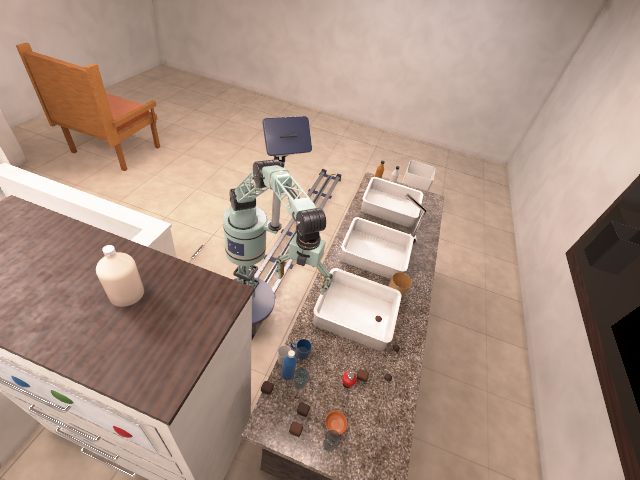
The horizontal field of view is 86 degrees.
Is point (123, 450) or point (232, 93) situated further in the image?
point (232, 93)

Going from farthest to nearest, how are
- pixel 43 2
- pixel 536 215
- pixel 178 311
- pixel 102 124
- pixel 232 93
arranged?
pixel 232 93, pixel 43 2, pixel 536 215, pixel 102 124, pixel 178 311

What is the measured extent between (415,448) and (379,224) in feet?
5.591

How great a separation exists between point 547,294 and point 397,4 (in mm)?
4403

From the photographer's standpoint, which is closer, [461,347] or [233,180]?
[461,347]

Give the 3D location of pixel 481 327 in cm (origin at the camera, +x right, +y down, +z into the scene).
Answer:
(160.9, 87.1, 343.6)

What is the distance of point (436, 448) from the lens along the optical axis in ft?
8.490

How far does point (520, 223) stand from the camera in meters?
4.529

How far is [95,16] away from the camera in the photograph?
5254 millimetres

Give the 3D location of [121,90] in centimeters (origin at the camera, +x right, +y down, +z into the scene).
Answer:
(-336.3, -253.3, 584.6)

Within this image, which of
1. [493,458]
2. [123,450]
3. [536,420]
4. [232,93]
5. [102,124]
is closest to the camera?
[123,450]

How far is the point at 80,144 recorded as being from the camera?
4.613m

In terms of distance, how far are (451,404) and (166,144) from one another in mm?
4719

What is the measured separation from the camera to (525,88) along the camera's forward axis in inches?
201.97

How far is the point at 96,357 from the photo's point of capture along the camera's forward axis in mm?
1120

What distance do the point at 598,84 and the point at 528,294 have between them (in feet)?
7.938

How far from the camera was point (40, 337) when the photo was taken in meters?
1.139

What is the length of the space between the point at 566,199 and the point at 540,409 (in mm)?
2103

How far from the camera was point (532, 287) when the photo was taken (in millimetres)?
3651

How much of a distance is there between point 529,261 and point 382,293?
8.213 feet

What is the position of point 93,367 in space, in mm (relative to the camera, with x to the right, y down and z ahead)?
(-720, 405, 1096)

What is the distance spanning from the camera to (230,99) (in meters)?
6.197

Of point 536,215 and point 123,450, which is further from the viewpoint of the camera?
point 536,215
